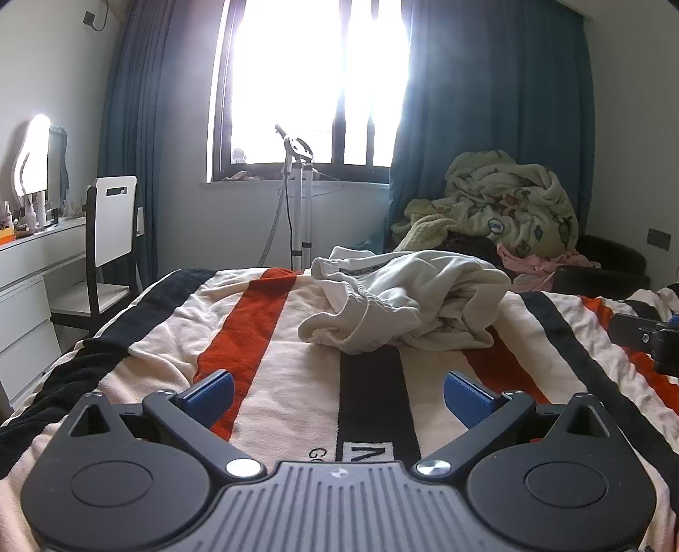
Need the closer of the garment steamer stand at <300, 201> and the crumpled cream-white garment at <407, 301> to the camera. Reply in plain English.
When the garment steamer stand at <300, 201> and the crumpled cream-white garment at <407, 301> are compared by distance to the camera, the closer is the crumpled cream-white garment.
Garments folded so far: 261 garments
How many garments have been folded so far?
261 garments
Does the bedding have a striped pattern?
Yes, the bedding has a striped pattern.
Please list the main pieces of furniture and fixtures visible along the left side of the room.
White dressing table, chair, illuminated mirror
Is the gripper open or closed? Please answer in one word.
Open
